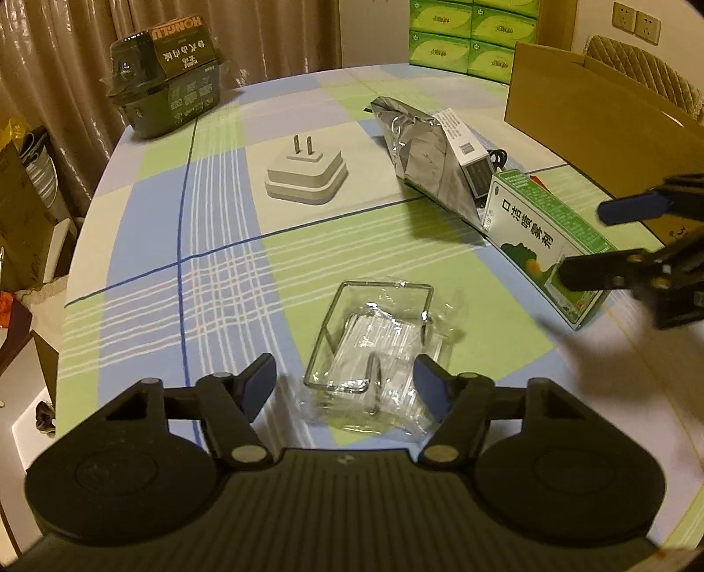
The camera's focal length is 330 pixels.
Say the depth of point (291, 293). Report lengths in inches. 8.6in.
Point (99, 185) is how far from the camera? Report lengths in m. 0.337m.
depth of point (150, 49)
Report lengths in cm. 30.2cm.
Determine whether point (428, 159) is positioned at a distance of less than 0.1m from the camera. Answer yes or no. No.
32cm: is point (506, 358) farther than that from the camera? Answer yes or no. No.
